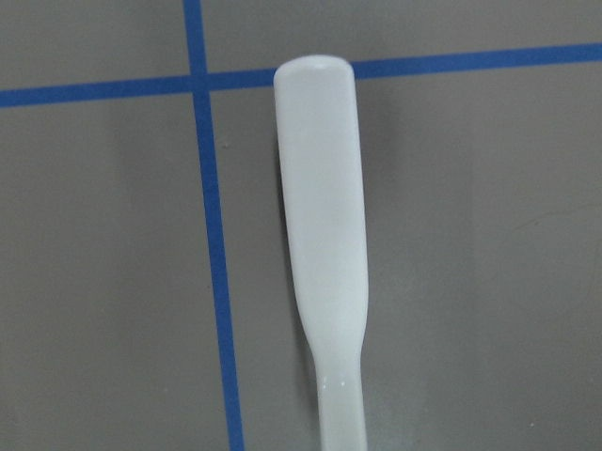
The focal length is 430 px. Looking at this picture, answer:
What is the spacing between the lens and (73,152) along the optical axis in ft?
0.859

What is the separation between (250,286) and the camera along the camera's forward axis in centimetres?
27.5

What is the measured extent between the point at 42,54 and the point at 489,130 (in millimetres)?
264

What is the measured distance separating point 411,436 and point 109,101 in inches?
11.29

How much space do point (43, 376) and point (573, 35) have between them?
1.275ft

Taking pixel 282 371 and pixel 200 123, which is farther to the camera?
pixel 282 371

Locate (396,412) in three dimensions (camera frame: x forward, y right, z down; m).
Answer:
(0.288, 0.062, 0.125)

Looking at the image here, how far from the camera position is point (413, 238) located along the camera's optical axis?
0.876 ft

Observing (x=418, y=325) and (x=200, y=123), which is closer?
(x=200, y=123)

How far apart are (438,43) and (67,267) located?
262 mm

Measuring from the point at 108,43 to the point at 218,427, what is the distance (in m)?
0.252

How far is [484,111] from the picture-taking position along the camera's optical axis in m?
0.252

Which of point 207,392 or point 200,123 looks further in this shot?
point 207,392

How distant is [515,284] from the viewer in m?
0.271

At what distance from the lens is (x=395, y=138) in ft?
0.841

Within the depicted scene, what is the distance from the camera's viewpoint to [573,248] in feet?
0.872

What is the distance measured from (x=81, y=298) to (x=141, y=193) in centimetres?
8.1

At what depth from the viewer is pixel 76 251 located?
0.273 m

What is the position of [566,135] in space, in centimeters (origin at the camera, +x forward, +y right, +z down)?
(25.4, 15.5, -5.2)

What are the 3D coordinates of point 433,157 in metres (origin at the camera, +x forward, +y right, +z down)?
(0.258, 0.078, -0.040)

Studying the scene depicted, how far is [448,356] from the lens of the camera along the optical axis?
0.280m
